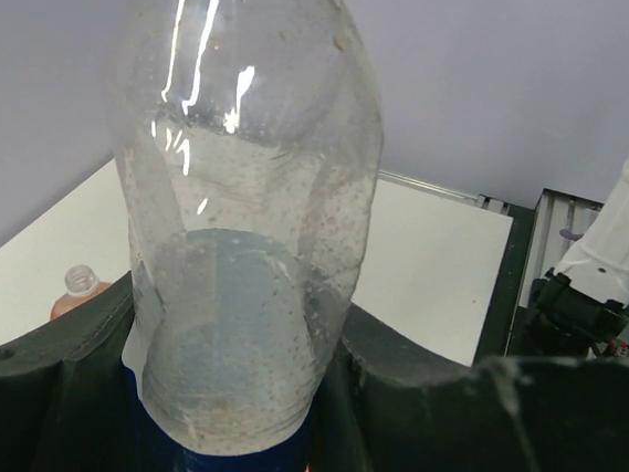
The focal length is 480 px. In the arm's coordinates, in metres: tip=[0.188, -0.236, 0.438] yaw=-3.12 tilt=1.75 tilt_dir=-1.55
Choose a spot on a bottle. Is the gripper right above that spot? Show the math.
Bottle: pixel (75, 278)
Spot straight below the gripper: below the image
Offset right in the image ≈ -0.175 m
Offset up in the image ≈ 0.204 m
Image right, in the arm's axes = (cos(yaw), sin(yaw)) = (cos(-3.12), sin(-3.12)) = (-1.000, -0.022)
Image up, in the arm's axes = (-sin(yaw), cos(yaw)) = (0.022, -1.000)
Move = offset right × image right + offset up × image up = -0.175 × (-1.000, -0.022) + 0.204 × (0.022, -1.000) = (0.179, -0.200) m
New position = tip + move = (0.188, -0.236) + (0.179, -0.200) = (0.367, -0.436) m
Distance to move = √(0.179² + (-0.200)²) = 0.268 m
Lined up (within 0.02 m)? 0.268 ≥ 0.02, so no
